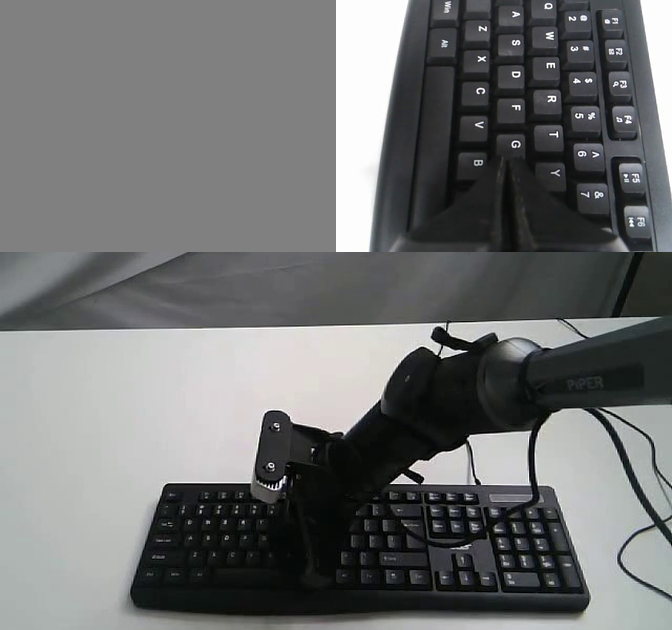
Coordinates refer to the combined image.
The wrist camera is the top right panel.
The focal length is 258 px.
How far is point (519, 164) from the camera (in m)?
0.10
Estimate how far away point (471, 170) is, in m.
0.13
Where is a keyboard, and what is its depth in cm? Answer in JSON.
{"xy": [514, 79], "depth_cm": 13.8}
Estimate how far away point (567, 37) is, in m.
0.15
